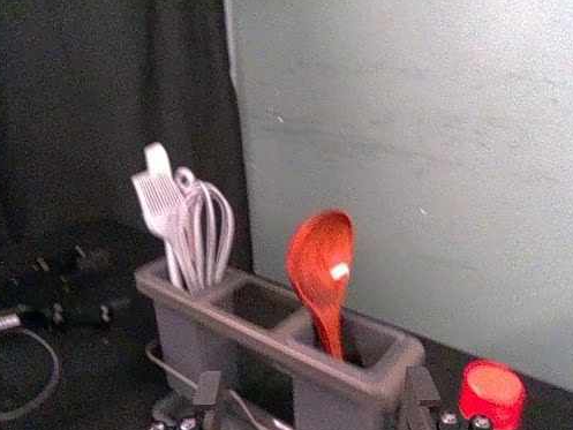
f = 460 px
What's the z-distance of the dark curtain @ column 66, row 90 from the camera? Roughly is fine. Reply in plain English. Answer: From where the picture was taken, the dark curtain @ column 66, row 90 is about 32 inches away.
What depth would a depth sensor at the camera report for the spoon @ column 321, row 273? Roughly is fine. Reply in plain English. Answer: In this image, the depth of the spoon @ column 321, row 273 is roughly 12 inches.
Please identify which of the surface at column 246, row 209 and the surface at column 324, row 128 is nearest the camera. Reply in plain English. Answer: Of the surface at column 246, row 209 and the surface at column 324, row 128, nearest the camera position is the surface at column 324, row 128.
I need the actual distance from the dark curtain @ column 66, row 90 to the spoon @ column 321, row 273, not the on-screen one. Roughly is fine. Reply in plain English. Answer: The actual distance between the dark curtain @ column 66, row 90 and the spoon @ column 321, row 273 is close to 28 inches.
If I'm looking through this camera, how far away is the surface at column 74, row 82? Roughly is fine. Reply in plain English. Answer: The range from the camera to the surface at column 74, row 82 is 32 inches.
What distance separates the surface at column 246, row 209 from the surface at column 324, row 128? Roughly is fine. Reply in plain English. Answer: Going straight from the surface at column 246, row 209 to the surface at column 324, row 128 covers 11 inches.
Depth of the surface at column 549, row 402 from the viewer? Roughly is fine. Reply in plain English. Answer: The camera's distance to the surface at column 549, row 402 comes out to 18 inches.
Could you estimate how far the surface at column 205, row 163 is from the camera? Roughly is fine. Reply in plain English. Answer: The surface at column 205, row 163 lies at roughly 40 inches from the camera.
